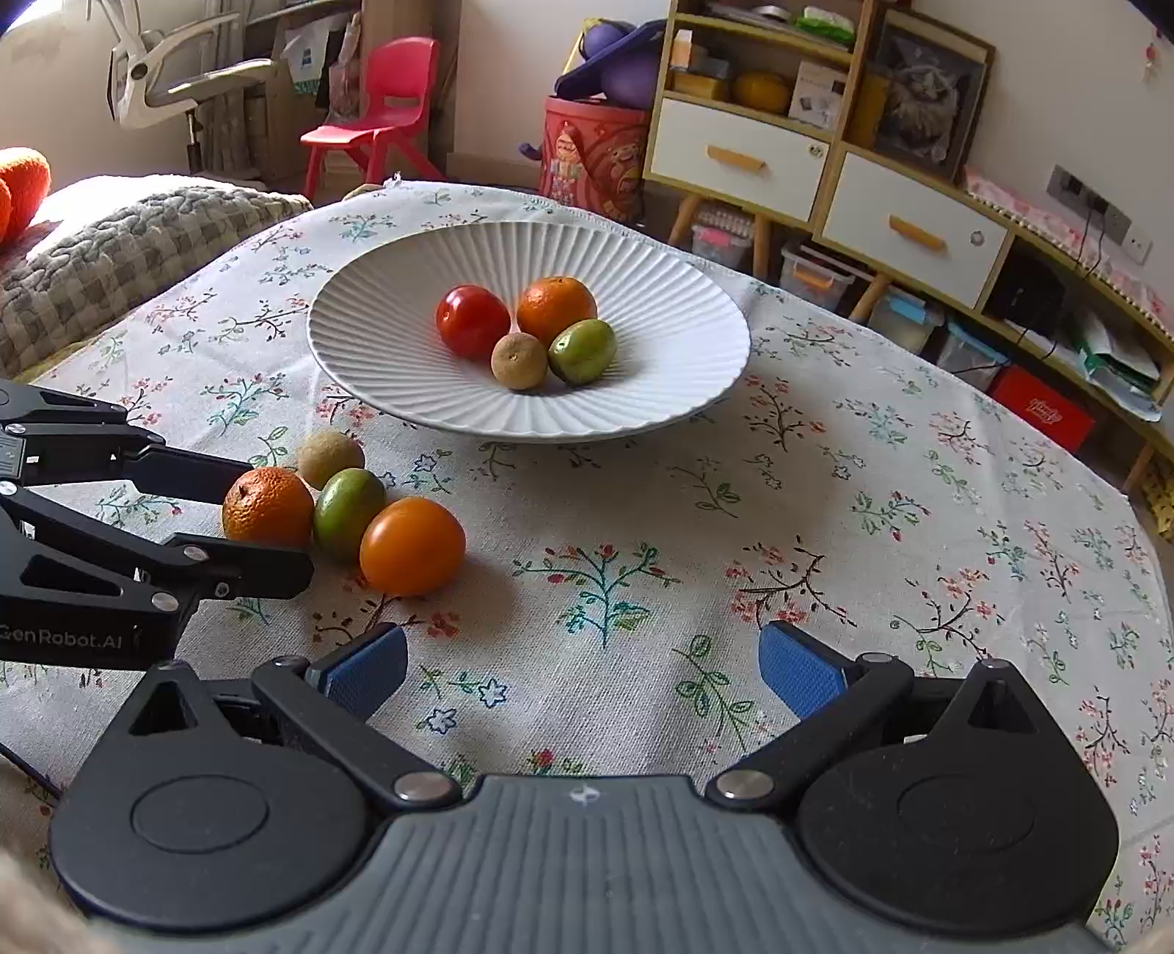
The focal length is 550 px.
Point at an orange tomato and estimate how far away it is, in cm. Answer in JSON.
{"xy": [413, 544], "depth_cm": 16.5}
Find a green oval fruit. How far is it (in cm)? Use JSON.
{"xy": [580, 352], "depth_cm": 24.0}
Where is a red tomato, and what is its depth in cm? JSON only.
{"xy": [470, 316], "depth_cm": 24.6}
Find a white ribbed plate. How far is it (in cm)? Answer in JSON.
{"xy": [682, 339], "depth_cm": 26.0}
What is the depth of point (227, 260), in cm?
32.9
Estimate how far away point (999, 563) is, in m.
0.225
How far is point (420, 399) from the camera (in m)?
0.199
